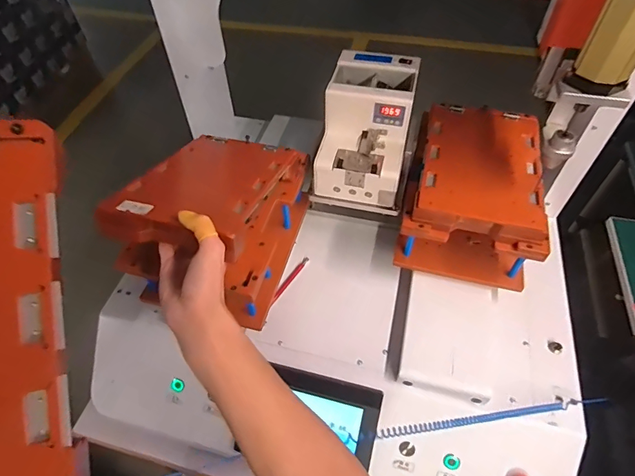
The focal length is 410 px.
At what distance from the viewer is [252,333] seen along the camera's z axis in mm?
612

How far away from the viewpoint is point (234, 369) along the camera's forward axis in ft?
1.254

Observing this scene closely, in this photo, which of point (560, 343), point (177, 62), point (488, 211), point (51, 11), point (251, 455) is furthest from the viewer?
point (51, 11)

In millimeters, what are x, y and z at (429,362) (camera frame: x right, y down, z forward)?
(155, 173, 573)

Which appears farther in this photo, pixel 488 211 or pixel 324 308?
pixel 324 308

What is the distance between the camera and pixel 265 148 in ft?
2.027

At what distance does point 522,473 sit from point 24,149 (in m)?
0.656

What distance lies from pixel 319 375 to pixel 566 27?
1.717ft

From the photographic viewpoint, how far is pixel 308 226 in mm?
737

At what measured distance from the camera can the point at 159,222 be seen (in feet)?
1.472

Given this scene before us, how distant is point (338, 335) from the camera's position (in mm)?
629

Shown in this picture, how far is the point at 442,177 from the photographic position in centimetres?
57.9

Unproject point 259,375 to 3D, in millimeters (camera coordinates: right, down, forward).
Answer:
(-55, 130, 387)

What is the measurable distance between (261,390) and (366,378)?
24.3cm

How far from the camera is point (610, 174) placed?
1.340m

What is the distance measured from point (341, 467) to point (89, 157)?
2.223 m

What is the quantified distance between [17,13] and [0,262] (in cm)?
222.3

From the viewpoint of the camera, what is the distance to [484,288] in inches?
24.81

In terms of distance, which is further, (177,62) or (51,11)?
(51,11)

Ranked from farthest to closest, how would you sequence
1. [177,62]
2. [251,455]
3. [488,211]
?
[177,62] → [488,211] → [251,455]

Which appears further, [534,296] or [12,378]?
[534,296]

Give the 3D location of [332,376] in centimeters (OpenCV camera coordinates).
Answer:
(2.1, 19.9, 59.1)

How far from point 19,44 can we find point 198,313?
2.103m
